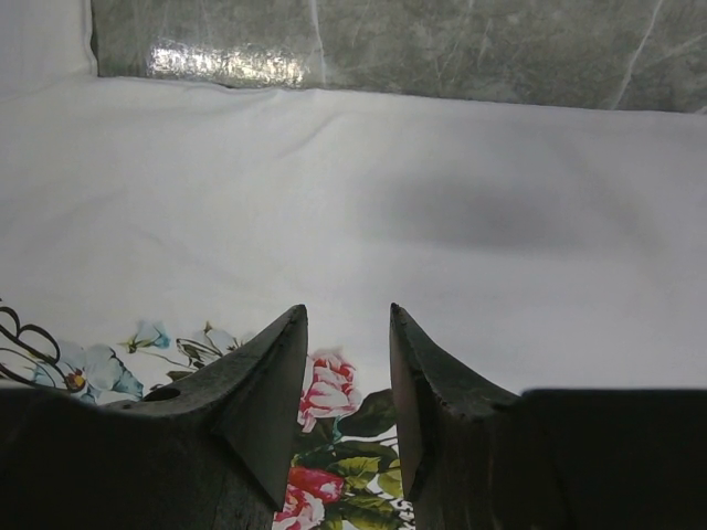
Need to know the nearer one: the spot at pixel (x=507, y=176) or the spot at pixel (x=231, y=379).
spot at pixel (x=231, y=379)
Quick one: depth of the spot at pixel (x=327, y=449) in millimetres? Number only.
258
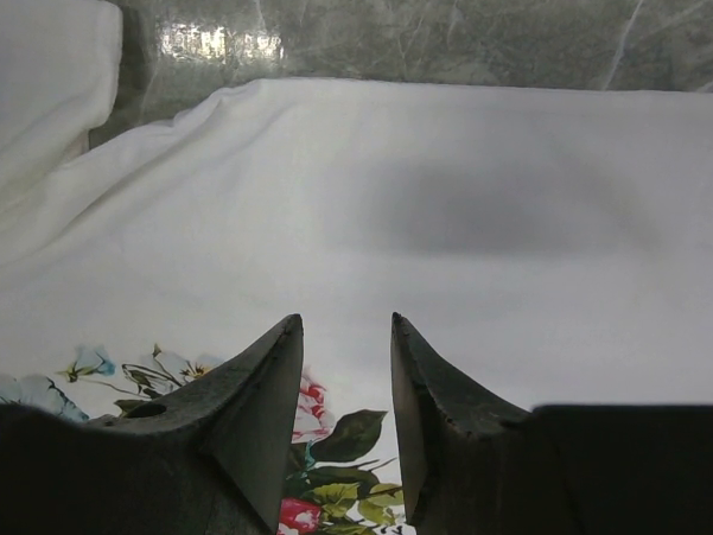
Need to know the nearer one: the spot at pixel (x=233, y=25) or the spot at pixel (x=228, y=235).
spot at pixel (x=233, y=25)
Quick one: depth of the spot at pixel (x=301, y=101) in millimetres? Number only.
177
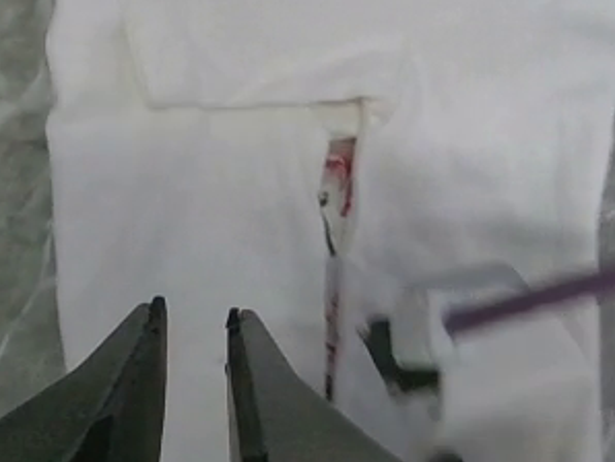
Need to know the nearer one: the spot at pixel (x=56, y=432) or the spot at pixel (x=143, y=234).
spot at pixel (x=56, y=432)
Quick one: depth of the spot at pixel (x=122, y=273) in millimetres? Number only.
304
